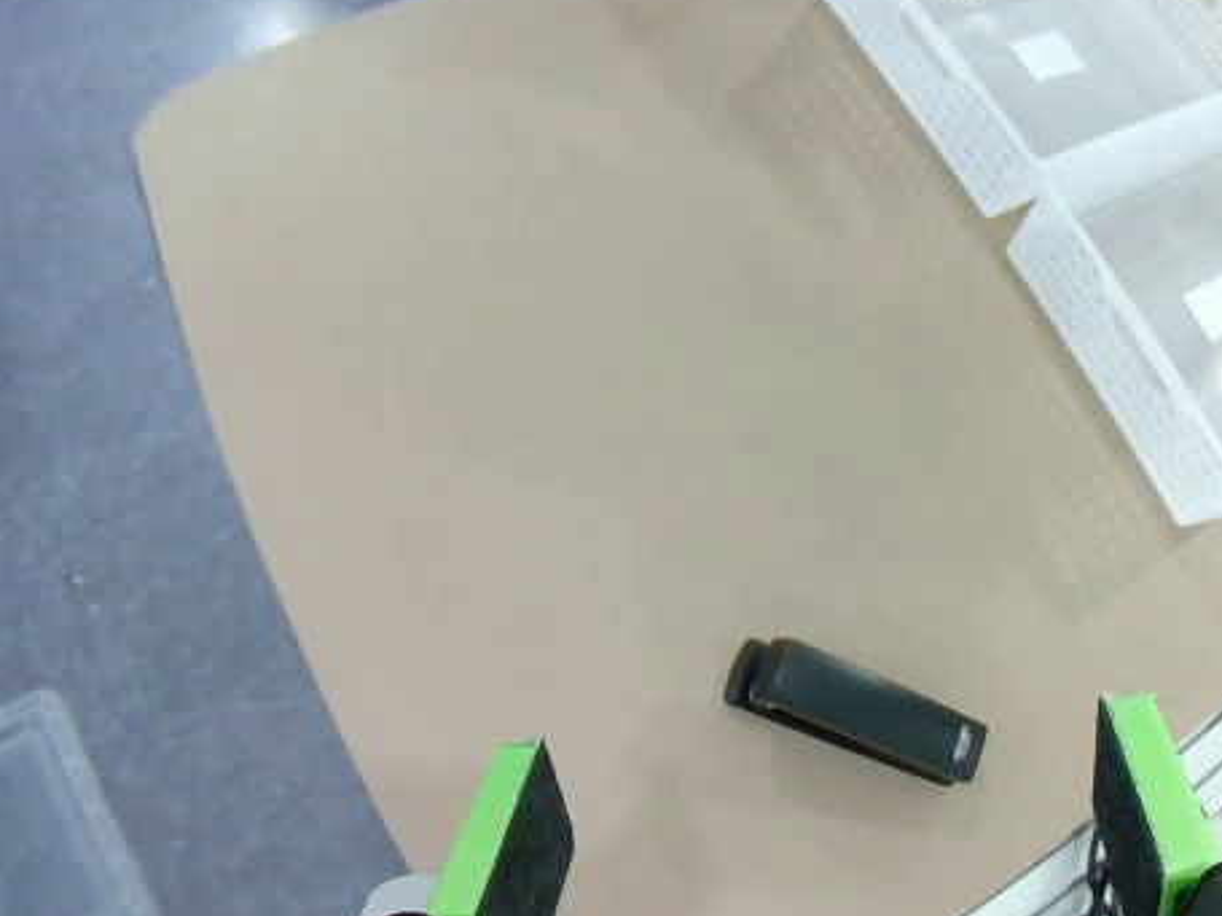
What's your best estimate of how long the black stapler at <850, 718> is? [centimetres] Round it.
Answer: I'd guess 12 centimetres.
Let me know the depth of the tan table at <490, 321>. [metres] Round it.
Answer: I'd estimate 0.48 metres.
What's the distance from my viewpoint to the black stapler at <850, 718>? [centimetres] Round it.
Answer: I'd estimate 41 centimetres.
